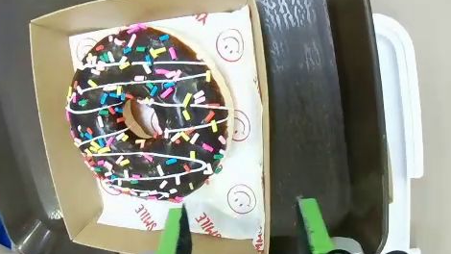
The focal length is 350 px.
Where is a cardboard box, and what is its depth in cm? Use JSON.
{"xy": [78, 192], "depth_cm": 21.5}
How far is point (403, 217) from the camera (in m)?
0.360
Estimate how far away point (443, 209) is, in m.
0.364
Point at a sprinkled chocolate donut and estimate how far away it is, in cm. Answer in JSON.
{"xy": [141, 63], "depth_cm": 16.2}
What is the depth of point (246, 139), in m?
0.187
